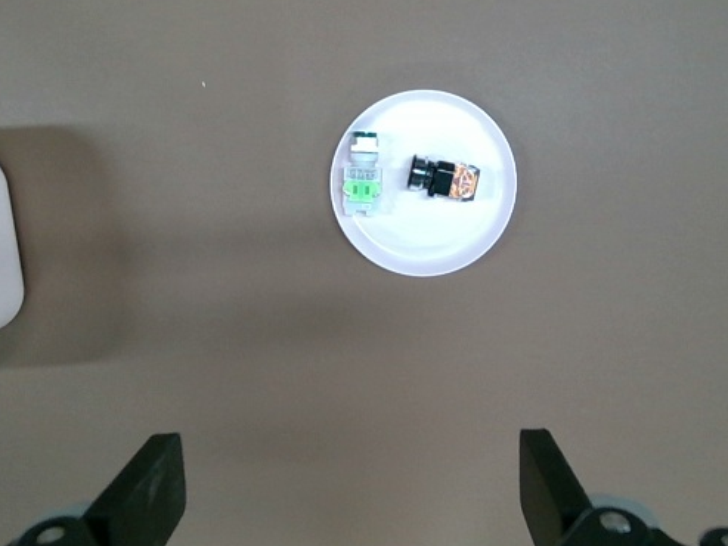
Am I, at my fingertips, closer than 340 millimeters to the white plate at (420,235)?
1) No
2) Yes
1) No
